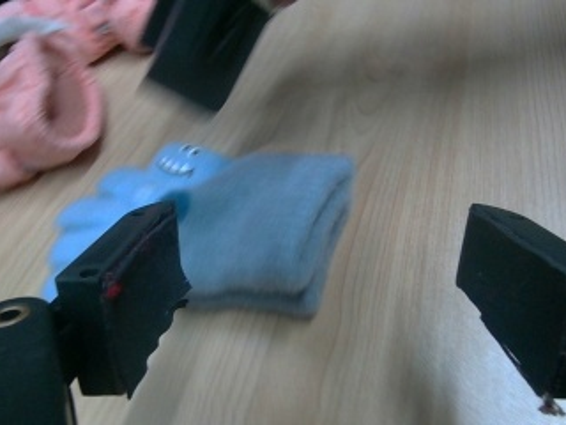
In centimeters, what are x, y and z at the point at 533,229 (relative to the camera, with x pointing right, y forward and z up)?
(5.4, 8.2, -0.4)

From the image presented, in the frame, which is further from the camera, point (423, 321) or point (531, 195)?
point (531, 195)

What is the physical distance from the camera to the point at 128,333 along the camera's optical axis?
0.073 meters

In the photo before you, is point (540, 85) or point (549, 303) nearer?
point (549, 303)

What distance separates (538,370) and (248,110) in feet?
0.624

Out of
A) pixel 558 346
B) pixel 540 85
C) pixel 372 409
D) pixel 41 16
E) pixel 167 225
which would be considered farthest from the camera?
pixel 41 16

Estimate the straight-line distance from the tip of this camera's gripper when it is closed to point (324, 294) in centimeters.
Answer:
3.9

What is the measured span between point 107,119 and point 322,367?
21.1 centimetres

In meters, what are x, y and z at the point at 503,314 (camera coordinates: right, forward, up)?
(0.048, 0.083, -0.022)

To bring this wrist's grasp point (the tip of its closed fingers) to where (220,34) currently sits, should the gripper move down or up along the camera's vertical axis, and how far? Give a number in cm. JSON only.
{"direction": "up", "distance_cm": 5.9}

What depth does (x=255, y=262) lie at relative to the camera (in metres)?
0.136

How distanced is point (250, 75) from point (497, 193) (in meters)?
0.165

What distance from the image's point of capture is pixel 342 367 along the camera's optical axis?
127mm

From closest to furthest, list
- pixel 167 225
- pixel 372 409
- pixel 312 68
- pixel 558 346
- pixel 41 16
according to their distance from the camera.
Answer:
1. pixel 558 346
2. pixel 167 225
3. pixel 372 409
4. pixel 312 68
5. pixel 41 16

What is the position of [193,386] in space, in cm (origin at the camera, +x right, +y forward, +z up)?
(-3.1, 13.4, -6.1)

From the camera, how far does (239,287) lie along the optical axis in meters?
0.140

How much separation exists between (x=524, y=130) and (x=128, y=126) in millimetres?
219

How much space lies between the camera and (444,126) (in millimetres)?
185

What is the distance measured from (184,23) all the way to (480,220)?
9.2 cm

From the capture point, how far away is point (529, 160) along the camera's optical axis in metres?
0.162

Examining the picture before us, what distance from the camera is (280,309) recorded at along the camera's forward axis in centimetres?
14.4

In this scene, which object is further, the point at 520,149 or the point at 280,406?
the point at 520,149

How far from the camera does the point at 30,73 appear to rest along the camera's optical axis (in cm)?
20.6

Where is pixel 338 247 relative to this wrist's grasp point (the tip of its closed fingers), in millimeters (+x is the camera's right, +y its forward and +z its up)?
(12, 42, -6)

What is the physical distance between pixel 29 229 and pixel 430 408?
20.5cm

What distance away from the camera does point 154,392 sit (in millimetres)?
135

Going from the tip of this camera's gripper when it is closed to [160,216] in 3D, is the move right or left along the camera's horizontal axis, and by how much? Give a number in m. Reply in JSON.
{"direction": "left", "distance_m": 0.038}
